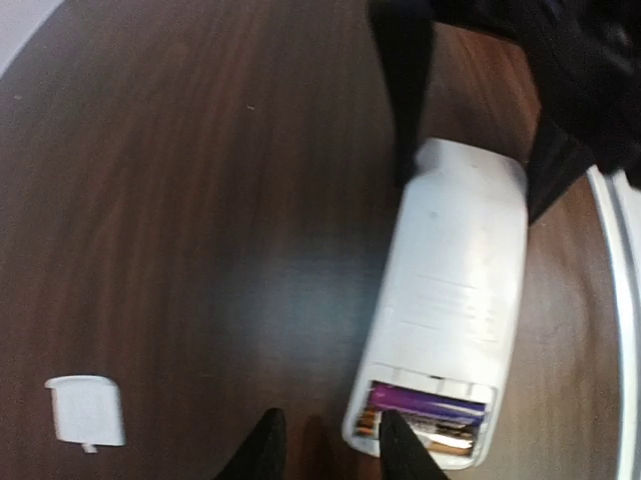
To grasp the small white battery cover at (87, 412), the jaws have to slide left.
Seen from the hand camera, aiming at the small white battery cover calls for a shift down.
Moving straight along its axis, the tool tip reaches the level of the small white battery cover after 2 centimeters.
